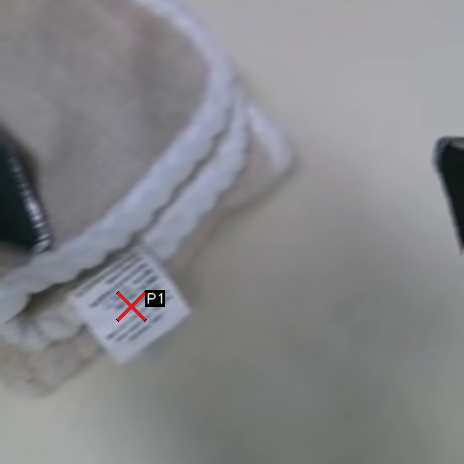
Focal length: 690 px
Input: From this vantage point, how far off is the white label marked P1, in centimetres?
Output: 21.3 cm
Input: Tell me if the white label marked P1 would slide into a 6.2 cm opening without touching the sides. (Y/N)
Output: Y
